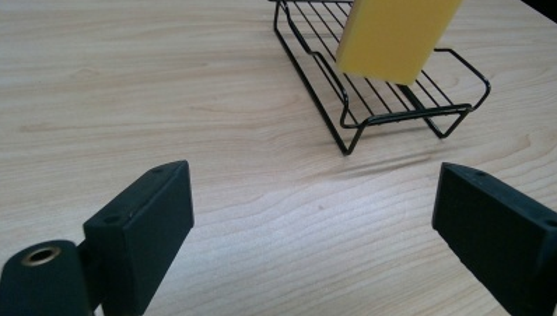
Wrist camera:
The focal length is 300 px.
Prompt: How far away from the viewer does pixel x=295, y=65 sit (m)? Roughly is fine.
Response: about 0.31 m

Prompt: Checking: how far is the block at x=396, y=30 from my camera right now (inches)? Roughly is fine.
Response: about 9 in

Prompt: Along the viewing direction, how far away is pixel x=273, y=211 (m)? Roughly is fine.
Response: about 0.21 m

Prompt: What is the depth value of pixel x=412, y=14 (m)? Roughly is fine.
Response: about 0.22 m

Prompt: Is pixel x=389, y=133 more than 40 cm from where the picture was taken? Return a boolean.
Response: false

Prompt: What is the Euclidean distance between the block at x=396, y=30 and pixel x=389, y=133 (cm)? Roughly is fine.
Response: about 9 cm

